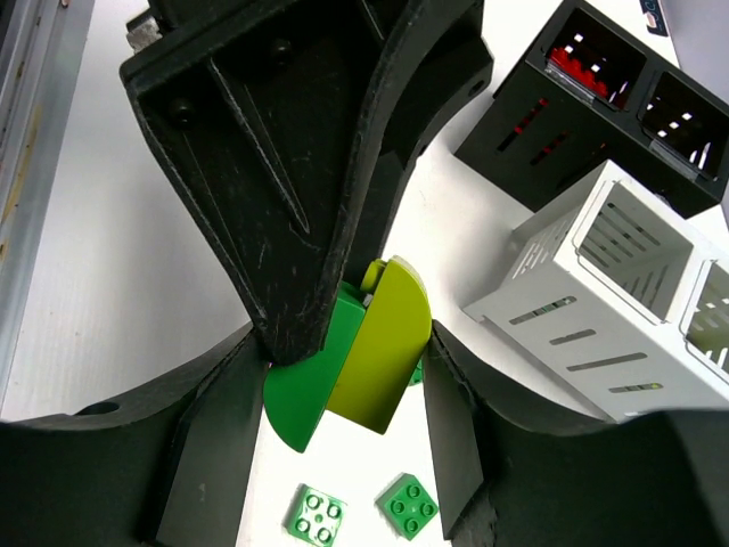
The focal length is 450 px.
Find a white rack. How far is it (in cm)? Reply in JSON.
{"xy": [613, 293], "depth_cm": 28.6}
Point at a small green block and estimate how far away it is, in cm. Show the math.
Position in the image: (406, 504)
Edge pixels: (389, 487), (425, 524)
Size in pixels = √((425 − 389)² + (524 − 487)²) = 52 px
Real size ≈ 3.5 cm
Distance from the camera = focal length × real size / size in pixels = 450 × 3.5 / 52 = 30.3 cm
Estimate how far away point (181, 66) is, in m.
0.106
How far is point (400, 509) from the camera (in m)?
0.323
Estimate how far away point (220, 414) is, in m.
0.098
